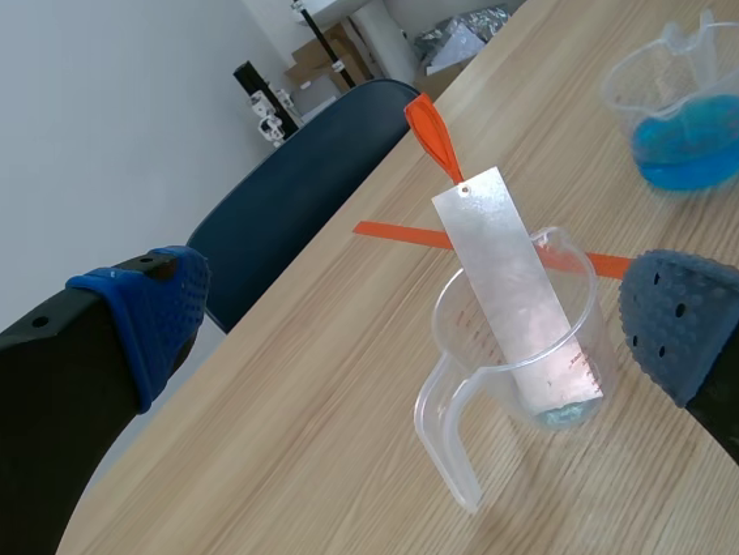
[request] How far is the spot at column 409, row 136 away from the spot at column 29, row 72? I need it in centimetres.
[reply] 102.3
[request] between the spot at column 409, row 136 and the spot at column 584, row 384 which is further from camera
[reply] spot at column 409, row 136
[request] Guess how far the spot at column 255, row 291 is from the lens. I need it in centimetres.
[reply] 69.3
[request] Quick one: depth of the spot at column 205, row 412? I need it in centimetres.
[reply] 51.7
